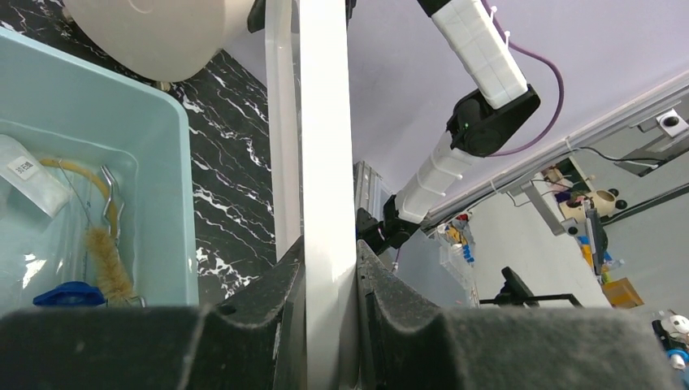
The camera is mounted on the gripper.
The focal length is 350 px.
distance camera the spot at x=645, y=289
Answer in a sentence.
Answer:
In camera coordinates, the spot at x=645, y=289 has a depth of 2286 millimeters.
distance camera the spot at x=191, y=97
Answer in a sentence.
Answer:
In camera coordinates, the spot at x=191, y=97 has a depth of 643 millimeters.
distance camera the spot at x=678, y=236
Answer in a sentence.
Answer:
In camera coordinates, the spot at x=678, y=236 has a depth of 2397 millimeters.
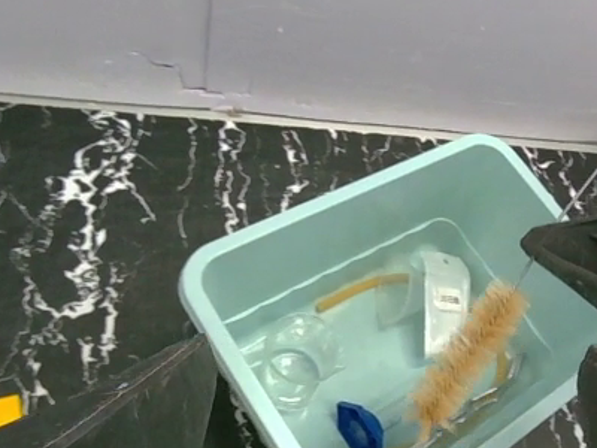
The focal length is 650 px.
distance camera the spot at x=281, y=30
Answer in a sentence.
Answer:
In camera coordinates, the spot at x=281, y=30 has a depth of 623 millimeters.
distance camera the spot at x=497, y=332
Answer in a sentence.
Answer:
In camera coordinates, the spot at x=497, y=332 has a depth of 318 millimeters.
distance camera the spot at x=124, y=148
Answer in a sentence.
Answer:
In camera coordinates, the spot at x=124, y=148 has a depth of 640 millimeters.
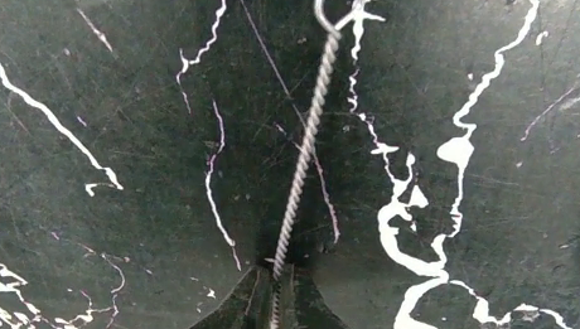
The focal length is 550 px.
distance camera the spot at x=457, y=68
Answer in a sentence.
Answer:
In camera coordinates, the spot at x=457, y=68 has a depth of 103 millimeters.
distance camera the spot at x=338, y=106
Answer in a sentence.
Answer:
In camera coordinates, the spot at x=338, y=106 has a depth of 112 millimeters.
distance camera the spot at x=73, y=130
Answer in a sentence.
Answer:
In camera coordinates, the spot at x=73, y=130 has a depth of 126 millimeters.
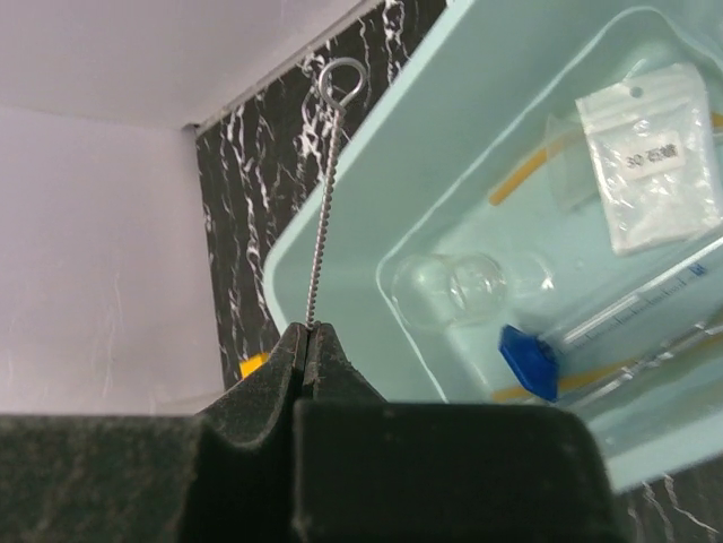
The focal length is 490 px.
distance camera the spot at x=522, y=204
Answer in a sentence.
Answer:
In camera coordinates, the spot at x=522, y=204 has a depth of 364 millimeters.
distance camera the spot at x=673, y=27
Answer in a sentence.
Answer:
In camera coordinates, the spot at x=673, y=27 has a depth of 262 millimeters.
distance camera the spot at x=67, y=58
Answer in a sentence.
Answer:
In camera coordinates, the spot at x=67, y=58 has a depth of 513 millimeters.
